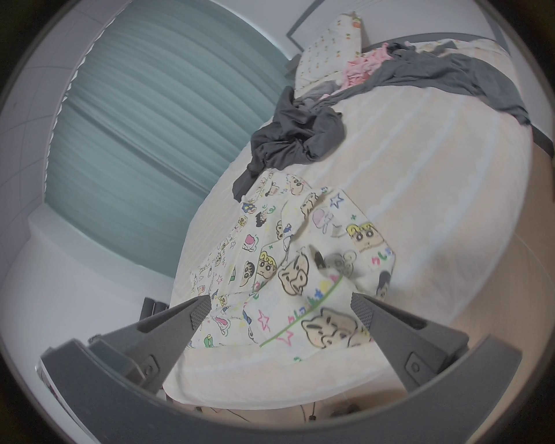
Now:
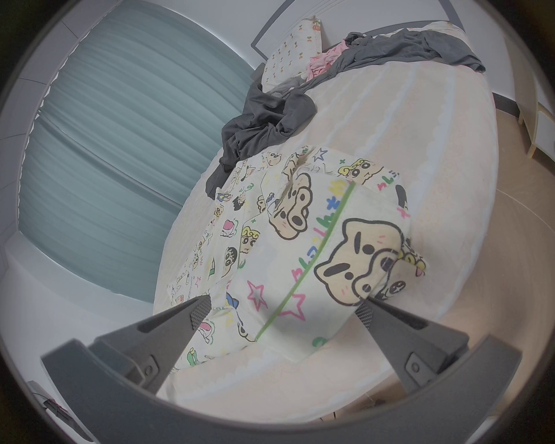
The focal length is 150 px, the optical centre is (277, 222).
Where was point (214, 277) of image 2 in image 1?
[233, 284]
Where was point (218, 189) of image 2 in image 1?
[243, 197]
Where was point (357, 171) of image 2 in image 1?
[361, 236]
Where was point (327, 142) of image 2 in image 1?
[347, 184]
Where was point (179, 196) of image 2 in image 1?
[207, 181]
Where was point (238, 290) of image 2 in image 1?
[252, 312]
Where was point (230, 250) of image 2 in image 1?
[249, 264]
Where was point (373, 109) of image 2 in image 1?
[399, 157]
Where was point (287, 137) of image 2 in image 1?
[312, 161]
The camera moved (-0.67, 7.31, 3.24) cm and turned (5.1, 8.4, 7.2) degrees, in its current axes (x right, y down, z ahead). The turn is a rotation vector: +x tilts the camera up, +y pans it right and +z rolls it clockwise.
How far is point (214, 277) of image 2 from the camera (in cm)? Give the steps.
In image 1: (233, 284)
Lens distortion: small
With the camera's turn undone = (233, 284) rotated by (-5.1, -8.4, -7.2) degrees = (215, 311)
Disparity in y = 311 - 277 = 34 px
Pixels from centre = 311 - 222 = 89 px
Depth = (focal length * move down - pixels from centre * move ahead) / disparity = (150 * 7.31 - 89 * 3.24) / 34 = (1096.5 - 288.36) / 34 = 808.14 / 34 = 23.8 cm
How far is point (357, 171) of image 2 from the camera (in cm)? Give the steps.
In image 1: (361, 236)
Lens distortion: too large to triangulate
Depth ~ 14.2 cm
